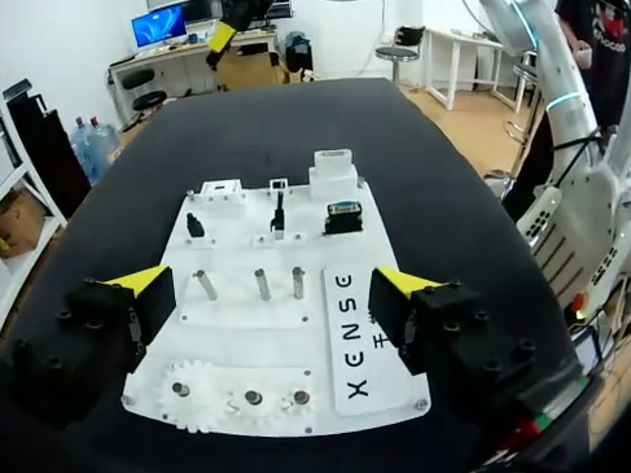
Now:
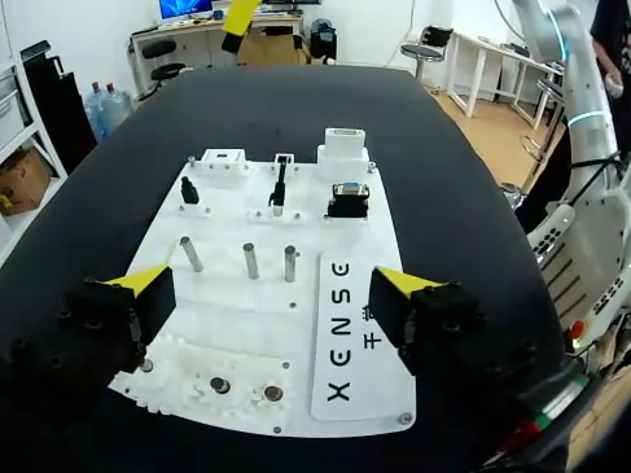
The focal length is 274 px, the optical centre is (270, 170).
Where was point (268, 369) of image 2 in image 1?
[292, 378]
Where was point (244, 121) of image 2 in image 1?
[234, 149]
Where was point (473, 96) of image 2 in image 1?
[452, 89]
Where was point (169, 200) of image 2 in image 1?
[175, 234]
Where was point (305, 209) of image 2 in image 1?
[304, 229]
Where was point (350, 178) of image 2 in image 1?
[342, 196]
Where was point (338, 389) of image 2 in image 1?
[357, 387]
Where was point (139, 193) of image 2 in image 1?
[144, 231]
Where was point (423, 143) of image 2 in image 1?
[406, 150]
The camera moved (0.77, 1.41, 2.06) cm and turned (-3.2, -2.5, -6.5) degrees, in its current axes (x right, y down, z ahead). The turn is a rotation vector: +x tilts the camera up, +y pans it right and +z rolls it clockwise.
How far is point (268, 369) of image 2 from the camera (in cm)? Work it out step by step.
Same point in image 1: (292, 378)
Lens distortion: too large to triangulate
Depth by eye: about 15.2 cm
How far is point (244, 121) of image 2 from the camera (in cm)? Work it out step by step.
Same point in image 1: (234, 149)
Lens distortion: small
Without the rotation = (234, 149) rotated by (3.2, 2.5, 6.5) degrees = (249, 130)
Disparity in y = 130 - 121 = 9 px, too small to triangulate
Depth by eye: about 46.9 cm
